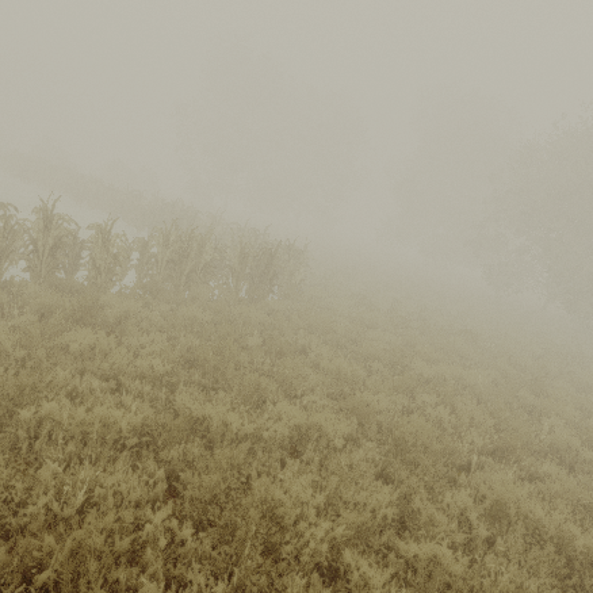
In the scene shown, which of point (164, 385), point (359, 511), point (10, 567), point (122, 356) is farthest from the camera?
point (164, 385)

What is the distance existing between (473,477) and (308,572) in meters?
2.79

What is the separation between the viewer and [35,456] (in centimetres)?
434

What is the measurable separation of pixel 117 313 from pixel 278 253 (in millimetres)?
6032

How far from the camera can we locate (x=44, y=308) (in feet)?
23.1

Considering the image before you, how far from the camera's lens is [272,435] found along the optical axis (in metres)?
5.73

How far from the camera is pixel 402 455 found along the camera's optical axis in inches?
233

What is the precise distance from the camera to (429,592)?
4.04 m

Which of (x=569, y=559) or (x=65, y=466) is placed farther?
(x=569, y=559)

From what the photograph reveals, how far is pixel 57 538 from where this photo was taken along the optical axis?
3223 millimetres

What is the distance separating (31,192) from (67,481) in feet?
89.4

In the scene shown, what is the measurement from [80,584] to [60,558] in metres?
0.35

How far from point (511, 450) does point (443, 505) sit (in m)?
2.26

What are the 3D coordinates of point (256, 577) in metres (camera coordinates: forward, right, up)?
(3.33, -0.30, -2.00)

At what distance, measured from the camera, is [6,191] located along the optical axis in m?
23.5

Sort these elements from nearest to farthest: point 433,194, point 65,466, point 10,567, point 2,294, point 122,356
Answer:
point 10,567 → point 65,466 → point 122,356 → point 2,294 → point 433,194

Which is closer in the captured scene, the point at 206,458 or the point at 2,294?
the point at 206,458

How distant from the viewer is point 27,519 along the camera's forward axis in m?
3.28

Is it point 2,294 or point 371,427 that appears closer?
point 371,427

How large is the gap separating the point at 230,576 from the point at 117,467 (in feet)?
4.54

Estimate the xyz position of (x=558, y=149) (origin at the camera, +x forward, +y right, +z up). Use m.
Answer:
(24.11, 14.57, 8.29)
